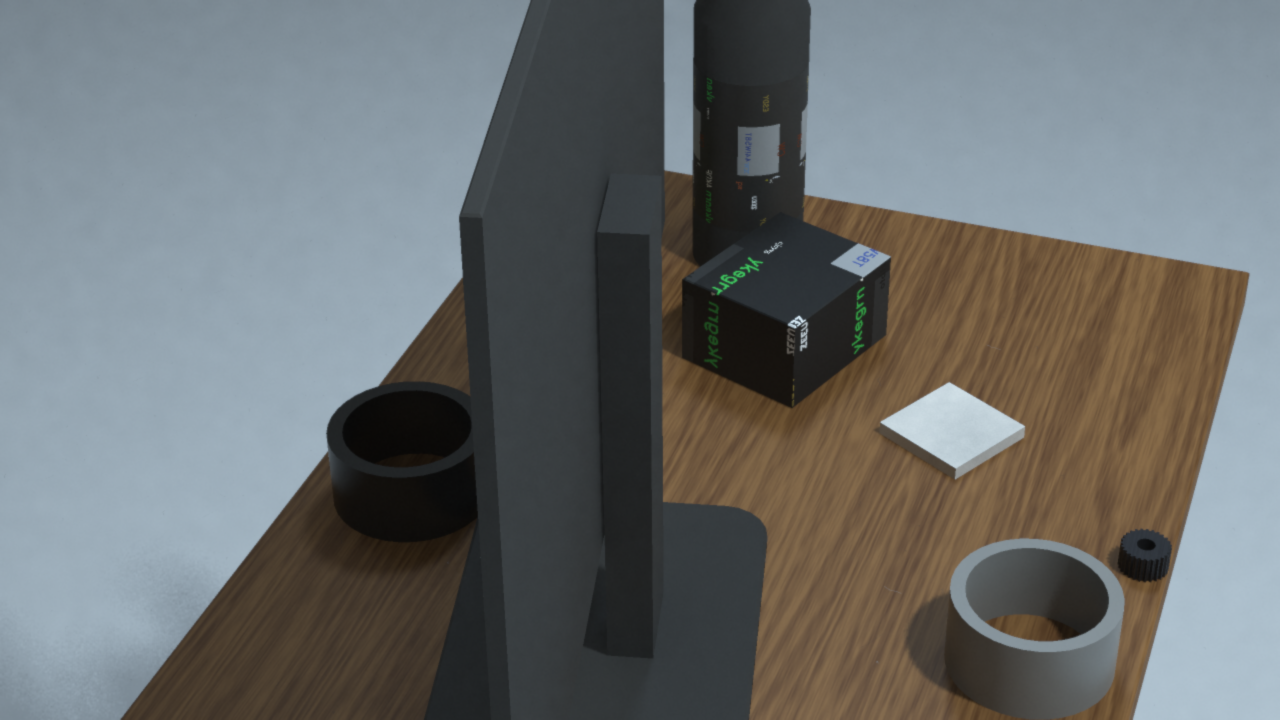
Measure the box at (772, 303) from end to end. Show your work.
Real span ≈ 13.0 cm
Edges: (693, 271), (872, 345)
Span in pixels = √((872 − 693)² + (345 − 271)²) = 194 px
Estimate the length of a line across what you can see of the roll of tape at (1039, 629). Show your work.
Real span ≈ 9.0 cm
Edges: (947, 619), (1119, 638)
Span in pixels = √((1119 − 947)² + (638 − 619)²) = 173 px
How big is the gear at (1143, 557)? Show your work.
Real span ≈ 3.0 cm
Edges: (1140, 580), (1148, 530)
Span in pixels = √((1148 − 1140)² + (580 − 530)²) = 51 px
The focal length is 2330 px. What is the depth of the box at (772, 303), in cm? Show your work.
Depth = focal length × real span / span in pixels = 2330 × 13.0 / 194 = 156.1 cm
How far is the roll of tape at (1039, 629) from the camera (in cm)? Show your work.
Depth = focal length × real span / span in pixels = 2330 × 9.0 / 173 = 121.2 cm
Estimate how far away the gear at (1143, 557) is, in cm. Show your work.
Depth = focal length × real span / span in pixels = 2330 × 3.0 / 51 = 137.1 cm
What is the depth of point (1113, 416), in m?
1.451
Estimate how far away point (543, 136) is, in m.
0.921
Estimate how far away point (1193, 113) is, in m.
3.583
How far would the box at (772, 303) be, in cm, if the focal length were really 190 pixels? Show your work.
Depth = focal length × real span / span in pixels = 190 × 13.0 / 194 = 12.7 cm
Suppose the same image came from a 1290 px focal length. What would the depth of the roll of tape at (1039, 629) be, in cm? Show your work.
Depth = focal length × real span / span in pixels = 1290 × 9.0 / 173 = 67.1 cm
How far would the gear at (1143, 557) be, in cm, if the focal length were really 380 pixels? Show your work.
Depth = focal length × real span / span in pixels = 380 × 3.0 / 51 = 22.4 cm
